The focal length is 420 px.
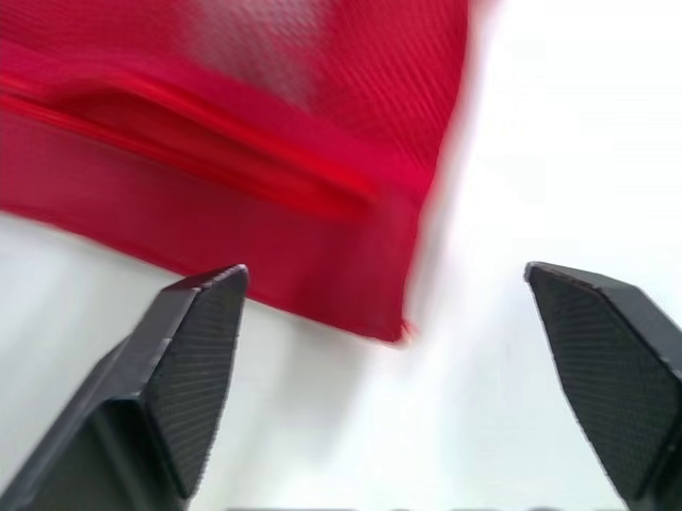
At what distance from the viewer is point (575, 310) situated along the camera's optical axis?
0.266ft

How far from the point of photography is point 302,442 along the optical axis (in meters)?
0.12

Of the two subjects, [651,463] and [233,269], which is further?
[233,269]

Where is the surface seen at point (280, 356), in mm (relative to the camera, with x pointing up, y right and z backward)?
(-31, -19, -126)

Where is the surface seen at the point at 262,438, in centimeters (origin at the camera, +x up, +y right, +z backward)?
(-5.3, -2.3, -11.8)

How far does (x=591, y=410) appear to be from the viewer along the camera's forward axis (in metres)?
0.08

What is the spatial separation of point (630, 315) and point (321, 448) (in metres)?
0.09

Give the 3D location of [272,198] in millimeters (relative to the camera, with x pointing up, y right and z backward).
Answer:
(15, -20, -114)

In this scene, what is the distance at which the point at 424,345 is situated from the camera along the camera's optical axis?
0.424 ft

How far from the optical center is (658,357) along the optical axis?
61mm

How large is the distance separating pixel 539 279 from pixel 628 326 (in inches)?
1.15

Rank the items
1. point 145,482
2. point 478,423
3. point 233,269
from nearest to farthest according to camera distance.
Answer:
1. point 145,482
2. point 233,269
3. point 478,423

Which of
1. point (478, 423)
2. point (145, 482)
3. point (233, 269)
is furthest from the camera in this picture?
point (478, 423)

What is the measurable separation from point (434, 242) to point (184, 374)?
9.7 cm

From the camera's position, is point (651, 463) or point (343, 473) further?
point (343, 473)

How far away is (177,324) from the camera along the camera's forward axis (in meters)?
0.07

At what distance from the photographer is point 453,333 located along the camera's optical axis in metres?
0.13

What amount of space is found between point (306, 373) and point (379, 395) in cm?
2.3

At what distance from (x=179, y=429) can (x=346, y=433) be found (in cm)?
6.7

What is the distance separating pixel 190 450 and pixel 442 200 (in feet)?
0.37

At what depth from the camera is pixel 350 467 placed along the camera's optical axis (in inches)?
4.60

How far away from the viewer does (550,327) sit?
92mm

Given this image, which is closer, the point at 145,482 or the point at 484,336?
the point at 145,482
